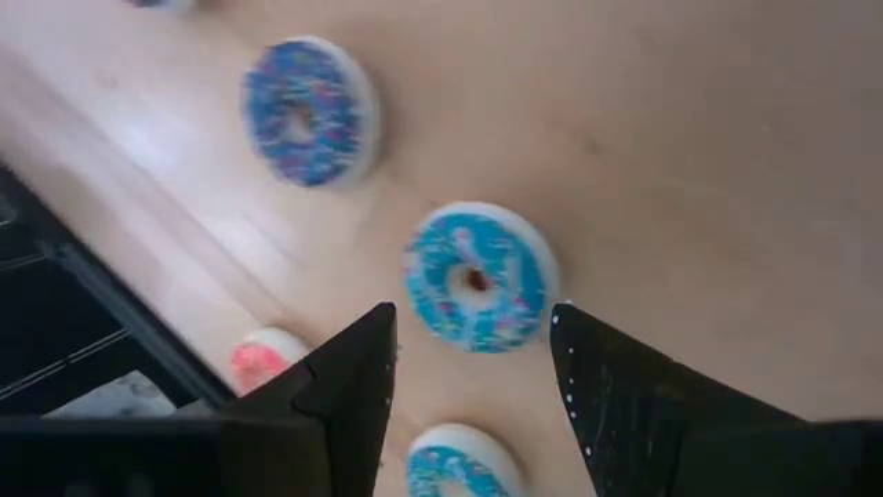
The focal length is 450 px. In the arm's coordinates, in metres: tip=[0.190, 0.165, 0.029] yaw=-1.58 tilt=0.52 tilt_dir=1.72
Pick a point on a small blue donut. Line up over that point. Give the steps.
Small blue donut: pixel (478, 276)
Going straight down, the gripper lands at: (513, 288)
Error right in the image ≈ -0.013 m
Error up in the image ≈ -0.001 m
Image right, in the arm's axes = (cos(yaw), sin(yaw)) = (cos(-1.58), sin(-1.58)) = (-0.009, -1.000)
Image up, in the arm's axes = (-sin(yaw), cos(yaw)) = (1.000, -0.009)
Move = error right × image right + error up × image up = -0.013 × (-0.009, -1.000) + (-0.001) × (1.000, -0.009) = (-0.001, 0.013) m
Target = tip + move = (0.190, 0.165) + (-0.001, 0.013) = (0.189, 0.178) m
Length of the move = √((-0.001)² + 0.013²) = 0.013 m
Lined up already (within 0.02 m)? 0.013 < 0.02, so yes
